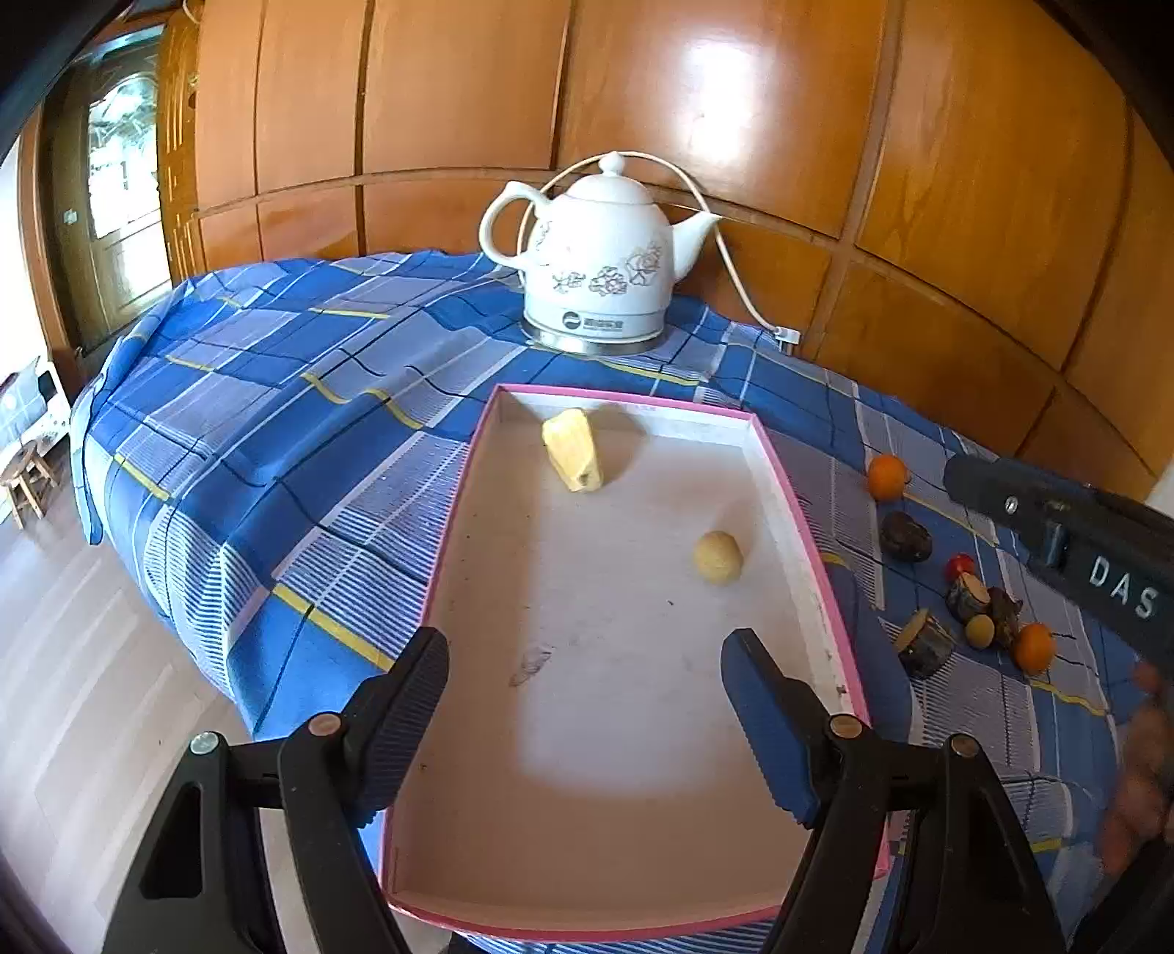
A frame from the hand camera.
1. distance camera the yellow wedge-shaped fruit at <574, 450>
A rough figure will do.
about 25 cm
2. What distance is the pink-rimmed tray at <812, 558> from the camera at? A rough figure will do.
about 22 cm
3. Work out how far the small pale round fruit at <717, 558> is from the camera's viewpoint. A rough figure will do.
about 22 cm
4. how far is it the small pale round fruit at <717, 558> to the pink-rimmed tray at <812, 558>
A rough figure will do.
about 6 cm
